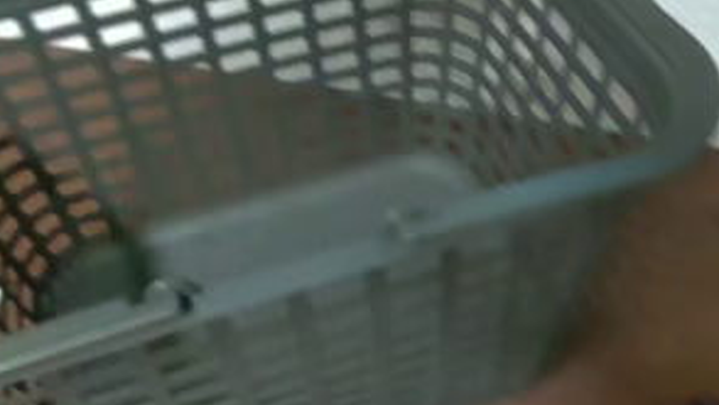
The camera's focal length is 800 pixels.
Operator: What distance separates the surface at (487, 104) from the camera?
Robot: The depth is 59.9 centimetres.
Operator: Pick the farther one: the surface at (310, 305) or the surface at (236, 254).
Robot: The farther one is the surface at (236, 254).
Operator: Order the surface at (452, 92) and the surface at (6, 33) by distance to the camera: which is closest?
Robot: That's the surface at (6, 33).
